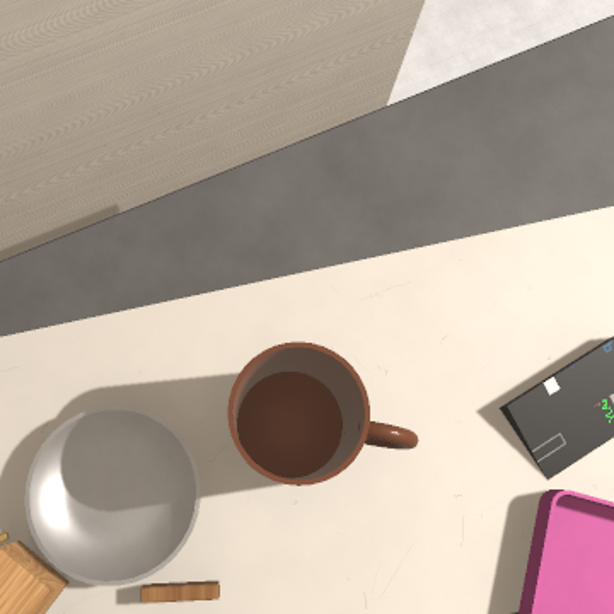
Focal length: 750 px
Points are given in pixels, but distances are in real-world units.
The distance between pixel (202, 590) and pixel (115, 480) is 93 millimetres.
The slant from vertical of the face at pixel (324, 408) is 90 degrees.
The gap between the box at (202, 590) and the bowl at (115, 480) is 7 millimetres.
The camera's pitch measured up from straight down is 13 degrees.
